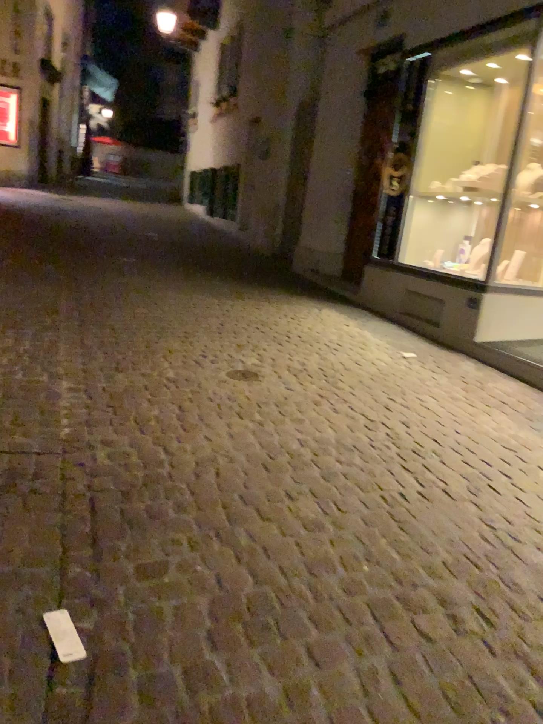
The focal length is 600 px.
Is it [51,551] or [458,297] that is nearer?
[51,551]

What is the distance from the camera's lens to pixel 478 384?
12.6 ft

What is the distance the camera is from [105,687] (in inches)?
57.3

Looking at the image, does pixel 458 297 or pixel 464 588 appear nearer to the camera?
pixel 464 588

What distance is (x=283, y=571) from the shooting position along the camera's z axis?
6.18 ft

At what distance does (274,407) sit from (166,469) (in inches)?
34.1

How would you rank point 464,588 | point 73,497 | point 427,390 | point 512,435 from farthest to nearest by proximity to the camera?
1. point 427,390
2. point 512,435
3. point 73,497
4. point 464,588

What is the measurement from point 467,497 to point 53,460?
165 cm

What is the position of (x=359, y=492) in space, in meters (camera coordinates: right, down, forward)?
(0.35, 0.55, 2.39)

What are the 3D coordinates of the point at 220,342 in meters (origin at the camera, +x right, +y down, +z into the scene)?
(-0.34, -0.08, 4.13)

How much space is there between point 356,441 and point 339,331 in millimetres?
2003

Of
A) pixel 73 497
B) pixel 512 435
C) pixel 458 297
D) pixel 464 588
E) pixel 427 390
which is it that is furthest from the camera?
pixel 458 297

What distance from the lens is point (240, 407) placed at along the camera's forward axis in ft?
10.2

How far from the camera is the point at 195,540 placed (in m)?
2.00

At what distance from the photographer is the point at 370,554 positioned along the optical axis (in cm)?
200

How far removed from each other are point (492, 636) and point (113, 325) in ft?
10.6

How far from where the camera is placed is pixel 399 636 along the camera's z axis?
166 cm

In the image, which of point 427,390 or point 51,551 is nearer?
point 51,551

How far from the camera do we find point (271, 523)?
7.00 ft

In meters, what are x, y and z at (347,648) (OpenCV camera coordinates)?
(0.21, 0.79, 1.61)

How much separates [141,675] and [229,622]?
0.91 feet

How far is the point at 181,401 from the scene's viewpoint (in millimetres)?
3078

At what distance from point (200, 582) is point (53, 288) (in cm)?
376
